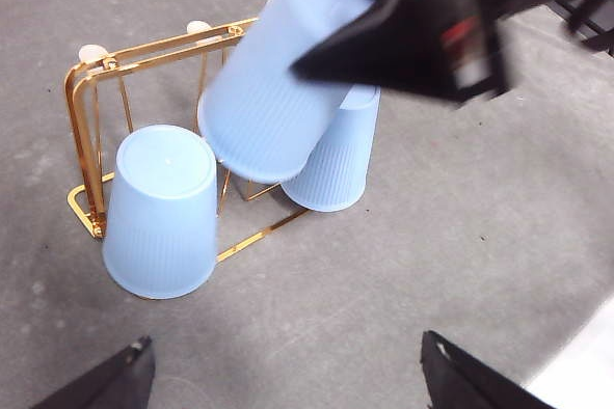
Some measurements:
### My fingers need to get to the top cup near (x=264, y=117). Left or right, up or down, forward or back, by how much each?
left by 15 millimetres; up by 39 millimetres; forward by 174 millimetres

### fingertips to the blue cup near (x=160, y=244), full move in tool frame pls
left by 83 millimetres; down by 40 millimetres; forward by 174 millimetres

